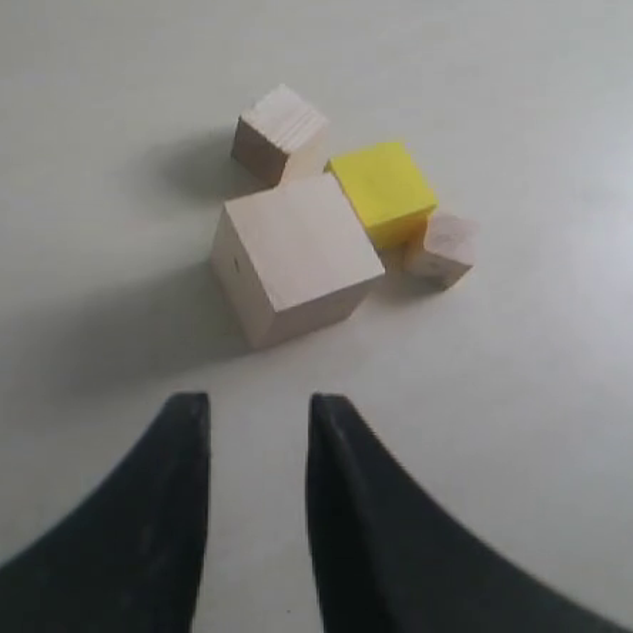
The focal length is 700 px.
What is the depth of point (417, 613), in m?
0.063
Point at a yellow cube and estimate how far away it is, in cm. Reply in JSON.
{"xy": [387, 190], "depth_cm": 49.0}
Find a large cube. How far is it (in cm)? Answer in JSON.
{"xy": [295, 261], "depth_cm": 43.0}
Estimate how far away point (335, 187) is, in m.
0.460
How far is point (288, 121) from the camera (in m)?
0.517
